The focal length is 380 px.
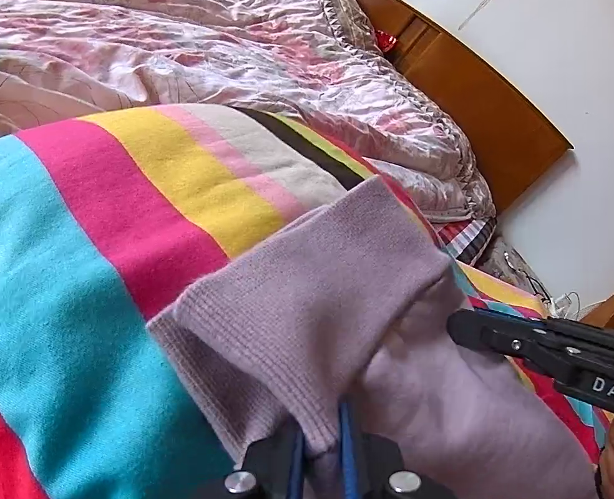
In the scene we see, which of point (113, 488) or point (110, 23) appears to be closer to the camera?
point (113, 488)

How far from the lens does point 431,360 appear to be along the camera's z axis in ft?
0.537

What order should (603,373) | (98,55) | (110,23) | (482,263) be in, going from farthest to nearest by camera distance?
(482,263) > (110,23) > (98,55) > (603,373)

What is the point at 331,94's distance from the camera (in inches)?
43.89

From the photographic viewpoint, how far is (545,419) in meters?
0.162

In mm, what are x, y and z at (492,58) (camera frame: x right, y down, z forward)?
(728, -813, 1304)

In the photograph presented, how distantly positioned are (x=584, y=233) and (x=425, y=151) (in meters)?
0.866

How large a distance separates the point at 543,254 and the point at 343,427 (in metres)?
1.644

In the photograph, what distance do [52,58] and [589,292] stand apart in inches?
72.65

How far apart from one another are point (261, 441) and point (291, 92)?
3.111 ft

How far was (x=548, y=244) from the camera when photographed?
139.3 cm

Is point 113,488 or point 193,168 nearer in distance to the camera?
point 113,488

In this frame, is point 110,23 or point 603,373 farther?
point 110,23

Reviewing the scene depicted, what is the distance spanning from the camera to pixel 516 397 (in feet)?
0.555

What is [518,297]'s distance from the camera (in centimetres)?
46.3

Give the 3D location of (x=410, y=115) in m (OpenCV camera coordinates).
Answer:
(0.326, -0.448, 1.173)

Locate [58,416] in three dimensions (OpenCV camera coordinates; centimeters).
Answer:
(-7.9, 4.8, 9.3)

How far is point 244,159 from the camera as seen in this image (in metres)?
0.226

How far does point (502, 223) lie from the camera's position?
1.485 metres

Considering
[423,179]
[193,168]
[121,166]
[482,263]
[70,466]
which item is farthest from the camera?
[482,263]

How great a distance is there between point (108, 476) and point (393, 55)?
169.8 centimetres

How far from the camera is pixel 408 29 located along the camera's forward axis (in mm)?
1399

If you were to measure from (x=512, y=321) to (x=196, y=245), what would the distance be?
154 millimetres
